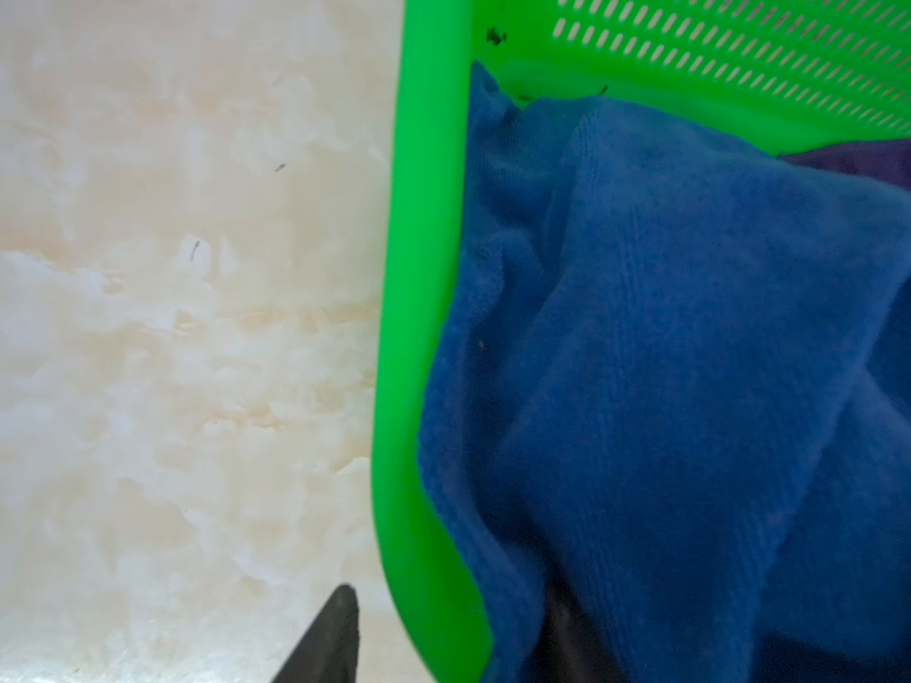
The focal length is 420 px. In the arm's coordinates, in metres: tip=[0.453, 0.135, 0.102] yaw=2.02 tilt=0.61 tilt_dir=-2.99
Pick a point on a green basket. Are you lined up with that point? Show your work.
Green basket: at (800, 75)
Where the gripper would land if lowered vertically: (440, 609)
Offset right in the image: about 0.170 m
Offset up in the image: about 0.181 m
Image right, in the arm's axes = (cos(yaw), sin(yaw)) = (cos(2.02), sin(2.02)) = (-0.434, 0.901)
Image up, in the arm's axes = (-sin(yaw), cos(yaw)) = (-0.901, -0.434)
Move = offset right * image right + offset up * image up = 0.170 * (-0.434, 0.901) + 0.181 * (-0.901, -0.434) = (-0.237, 0.075) m
Goal = tip + move = (0.453, 0.135) + (-0.237, 0.075) = (0.216, 0.210) m
Length of the move = sqrt((-0.237)^2 + 0.075^2) = 0.249 m
Lined up (within 0.02 m)? 0.249 >= 0.02, so no
